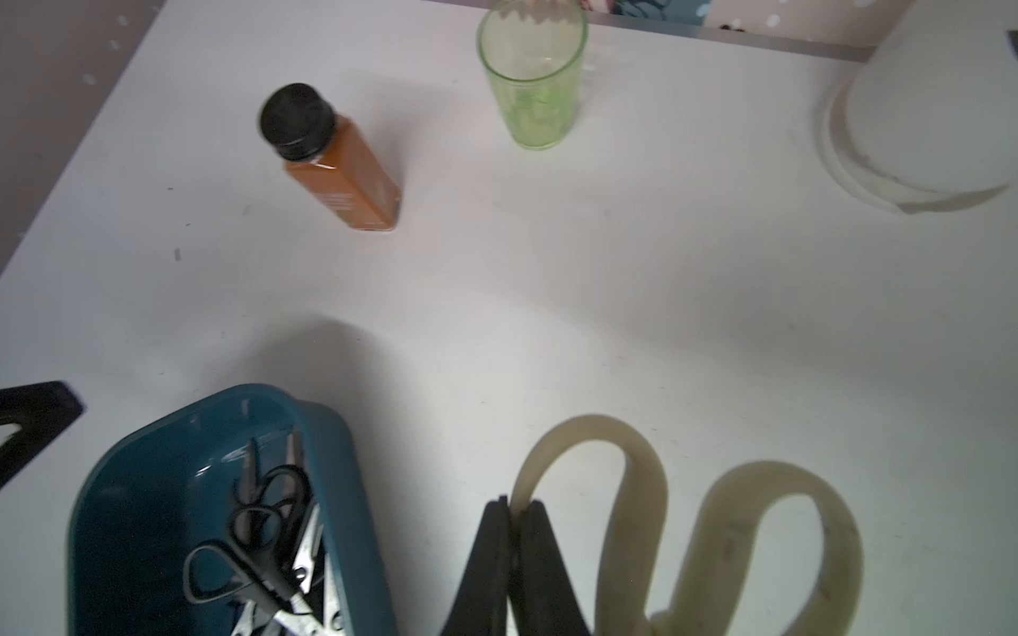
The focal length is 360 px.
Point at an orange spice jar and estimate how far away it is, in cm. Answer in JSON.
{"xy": [323, 149], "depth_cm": 22.3}
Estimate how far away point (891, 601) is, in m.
0.207
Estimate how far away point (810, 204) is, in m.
0.264
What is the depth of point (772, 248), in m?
0.260
